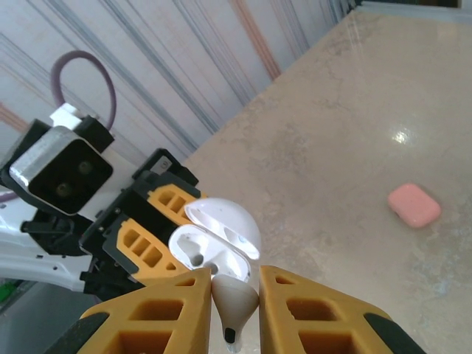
Could a parallel gripper set to 9 centimetres close around the pink case?
Yes.
Need depth of the white earbud from the camera. I need it in cm.
9 centimetres.
What is the distance between the camera and the pink case (cm)?
37 centimetres.
